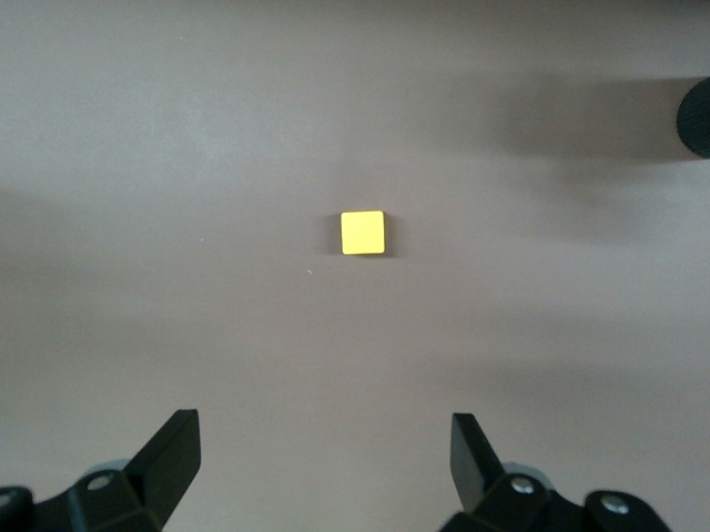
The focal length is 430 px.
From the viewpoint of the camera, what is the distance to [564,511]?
102 mm

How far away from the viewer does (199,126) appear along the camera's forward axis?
55.1 cm

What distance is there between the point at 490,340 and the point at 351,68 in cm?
39.2

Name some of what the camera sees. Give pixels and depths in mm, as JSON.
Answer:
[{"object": "yellow block", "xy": [364, 233], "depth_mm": 506}]

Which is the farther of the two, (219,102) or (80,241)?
(80,241)

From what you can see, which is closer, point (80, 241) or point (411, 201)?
point (411, 201)

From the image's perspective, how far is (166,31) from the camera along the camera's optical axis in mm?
537

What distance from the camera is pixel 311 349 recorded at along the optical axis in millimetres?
586

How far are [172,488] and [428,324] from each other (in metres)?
0.47

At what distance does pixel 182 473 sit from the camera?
13.7 cm

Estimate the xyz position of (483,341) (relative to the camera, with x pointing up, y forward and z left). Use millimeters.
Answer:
(-98, 568, -166)

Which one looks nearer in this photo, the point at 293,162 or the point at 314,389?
the point at 293,162

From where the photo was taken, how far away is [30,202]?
582 mm

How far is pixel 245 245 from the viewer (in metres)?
0.57

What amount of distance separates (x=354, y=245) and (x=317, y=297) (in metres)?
0.10

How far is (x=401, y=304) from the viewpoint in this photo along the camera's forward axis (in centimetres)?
56.8

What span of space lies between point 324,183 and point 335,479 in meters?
0.42

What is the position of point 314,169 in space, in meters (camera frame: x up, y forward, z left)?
(0.126, 0.550, 0.055)
